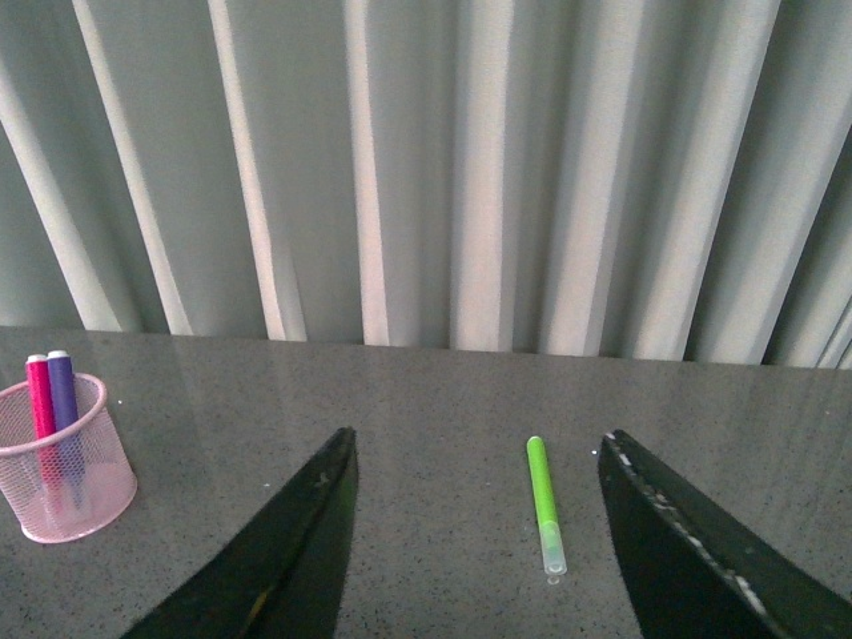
<question>move needed by the fingertips to reach the green marker @ 545,501, gripper frame</question>
<answer>8.6 centimeters right, 26.2 centimeters down, 22.0 centimeters forward</answer>
<question>Exercise: find the lateral displacement from the fingertips to the cup @ 64,458.</question>
<answer>26.4 centimeters left</answer>
<question>From the fingertips, how far forward (along the gripper axis) is the cup @ 64,458?</question>
<answer>~19.7 centimeters</answer>
